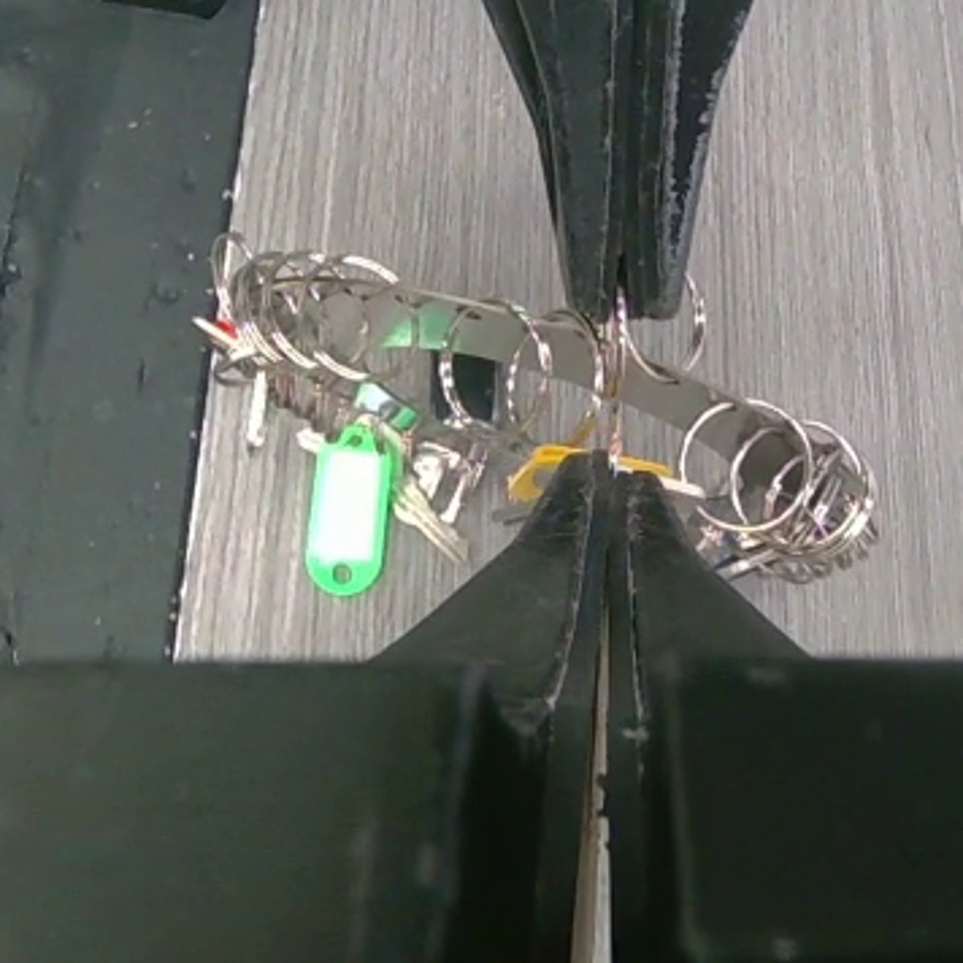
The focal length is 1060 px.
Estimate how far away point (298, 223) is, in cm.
33.6
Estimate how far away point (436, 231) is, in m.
0.347
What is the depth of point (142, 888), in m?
0.030
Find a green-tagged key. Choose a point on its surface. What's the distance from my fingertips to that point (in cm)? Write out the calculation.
Where the fingertips would meet: pixel (606, 492), depth ≈ 14.9 cm
Green-tagged key: pixel (355, 472), depth ≈ 31.8 cm
Ahead = object depth − fingertip depth = 31.8 − 14.9 = 16.9 cm
Right of the fingertips ≈ -7.8 cm
Down from the fingertips ≈ 1.4 cm
Straight-line distance = √(ahead² + right² + down²) = √(16.9² + (-7.8)² + 1.4²) = 18.7 cm
